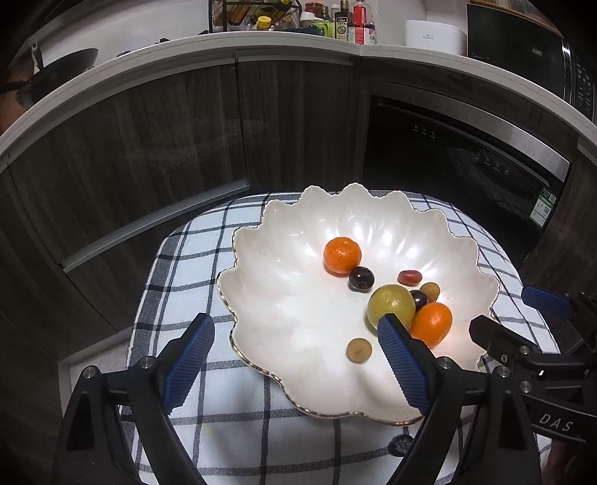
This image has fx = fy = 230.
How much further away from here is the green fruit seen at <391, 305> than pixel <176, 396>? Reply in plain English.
The camera's distance to the green fruit seen at <391, 305> is greater than its distance to pixel <176, 396> by 12.0 cm.
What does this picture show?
It shows a white scalloped bowl with several small, round, fruit-like items in it, on a checked cloth in a kitchen.
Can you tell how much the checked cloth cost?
No, I can't tell from the photo what the cloth cost.
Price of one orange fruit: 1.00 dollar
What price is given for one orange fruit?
The price given is 1.00 dollar.
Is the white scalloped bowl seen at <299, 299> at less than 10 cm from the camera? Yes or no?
No
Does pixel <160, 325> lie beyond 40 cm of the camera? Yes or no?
No
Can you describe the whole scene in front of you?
I'm in a kitchen with dark wood-look cabinets, a pale countertop and a built-in black appliance. In front of me, a white scalloped bowl with a gold-coloured rim holds orange, green, brown and dark fruit-like items on a white and dark checked cloth. Black gripper parts with blue pads are at the edges of my view, and bottles and a pan are on the counter behind.
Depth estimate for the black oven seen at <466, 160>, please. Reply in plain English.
The black oven seen at <466, 160> has a depth from the camera of 40.2 cm.
